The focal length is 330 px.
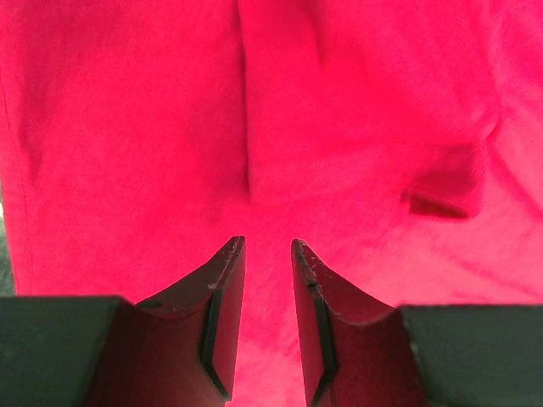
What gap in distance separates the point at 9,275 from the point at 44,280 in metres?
0.014

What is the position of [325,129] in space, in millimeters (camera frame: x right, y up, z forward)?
(26, 38, 161)

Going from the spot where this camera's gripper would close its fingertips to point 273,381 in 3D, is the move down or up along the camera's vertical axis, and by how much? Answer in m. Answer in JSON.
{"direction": "down", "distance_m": 0.098}

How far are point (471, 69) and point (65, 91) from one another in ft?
0.602

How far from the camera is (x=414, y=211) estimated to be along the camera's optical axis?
0.594 ft

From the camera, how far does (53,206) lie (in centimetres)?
14.3

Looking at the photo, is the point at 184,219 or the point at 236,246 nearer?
the point at 236,246

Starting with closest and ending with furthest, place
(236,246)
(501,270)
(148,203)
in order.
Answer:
(236,246)
(148,203)
(501,270)

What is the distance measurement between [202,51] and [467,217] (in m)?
0.137

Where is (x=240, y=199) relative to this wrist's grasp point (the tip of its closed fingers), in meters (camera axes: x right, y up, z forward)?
(-0.014, 0.023, 0.016)

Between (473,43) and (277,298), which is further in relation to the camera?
(277,298)

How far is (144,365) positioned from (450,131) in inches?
5.79

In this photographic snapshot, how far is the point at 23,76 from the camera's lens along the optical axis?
0.402 feet

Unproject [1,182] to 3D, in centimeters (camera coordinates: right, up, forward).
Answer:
(-11.1, 1.0, 13.3)

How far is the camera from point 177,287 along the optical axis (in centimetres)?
8.9

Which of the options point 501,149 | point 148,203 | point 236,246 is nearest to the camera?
point 236,246

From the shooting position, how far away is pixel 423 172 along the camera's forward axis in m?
0.157

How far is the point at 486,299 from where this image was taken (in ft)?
0.810

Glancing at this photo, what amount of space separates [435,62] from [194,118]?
10.9 centimetres

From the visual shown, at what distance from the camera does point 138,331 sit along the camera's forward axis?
0.129ft

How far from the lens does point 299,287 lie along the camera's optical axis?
0.395ft

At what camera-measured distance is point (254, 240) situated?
0.577 feet

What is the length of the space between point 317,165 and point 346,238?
0.167ft

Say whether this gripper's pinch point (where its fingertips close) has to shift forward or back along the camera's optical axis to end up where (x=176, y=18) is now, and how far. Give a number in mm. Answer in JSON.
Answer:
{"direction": "back", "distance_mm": 21}

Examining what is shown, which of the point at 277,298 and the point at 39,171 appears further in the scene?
the point at 277,298

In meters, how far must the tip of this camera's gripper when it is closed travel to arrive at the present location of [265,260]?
0.035

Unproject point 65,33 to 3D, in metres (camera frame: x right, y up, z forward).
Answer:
(-0.077, 0.064, 0.121)
